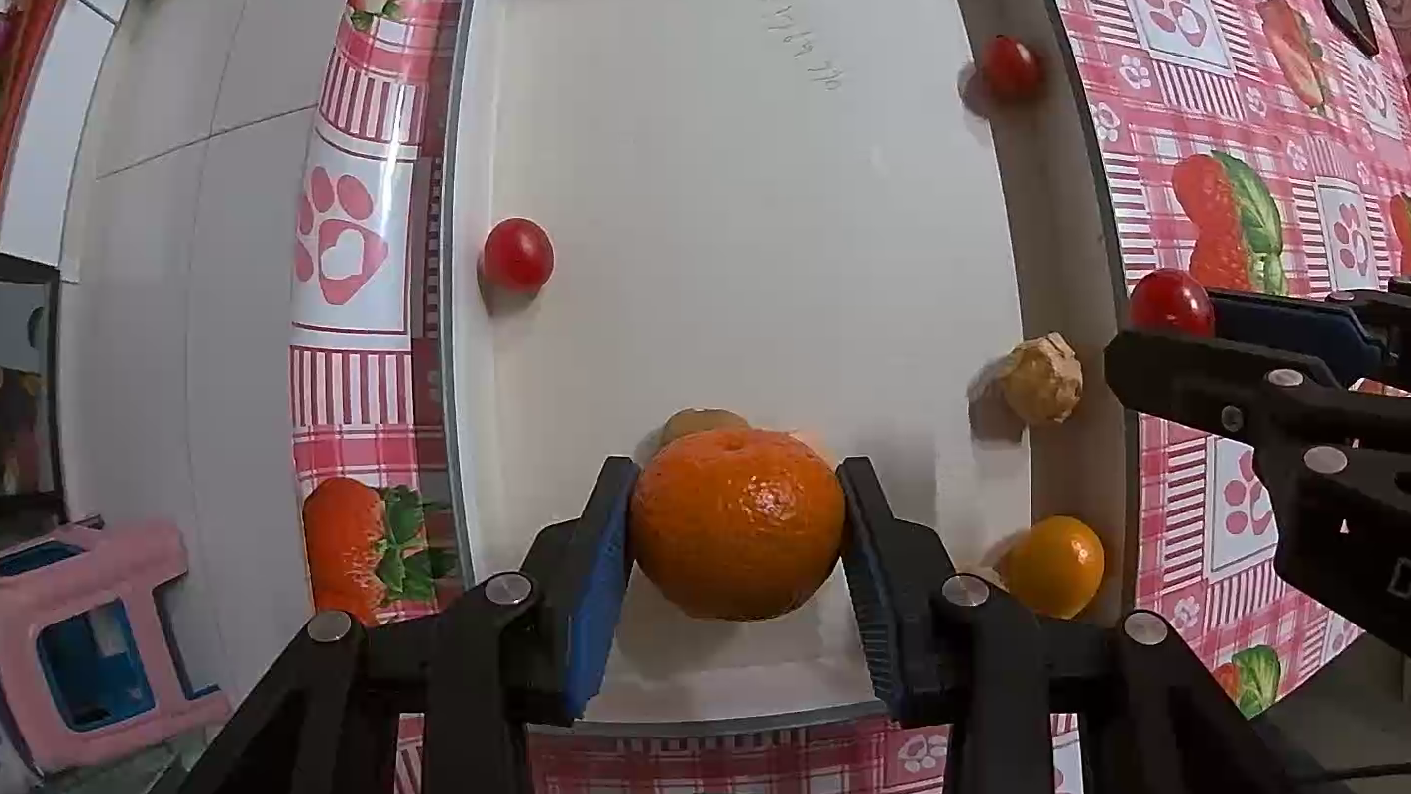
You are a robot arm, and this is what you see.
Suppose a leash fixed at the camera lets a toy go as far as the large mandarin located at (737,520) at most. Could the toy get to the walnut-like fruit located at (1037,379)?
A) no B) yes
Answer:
A) no
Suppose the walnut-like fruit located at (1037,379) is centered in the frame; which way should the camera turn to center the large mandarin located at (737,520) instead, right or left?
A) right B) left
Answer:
B) left
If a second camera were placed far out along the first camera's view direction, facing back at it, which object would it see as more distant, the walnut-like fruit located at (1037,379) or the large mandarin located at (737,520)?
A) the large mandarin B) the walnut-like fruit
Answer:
A) the large mandarin
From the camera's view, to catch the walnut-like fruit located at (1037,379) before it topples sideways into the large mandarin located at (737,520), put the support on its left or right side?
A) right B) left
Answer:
B) left
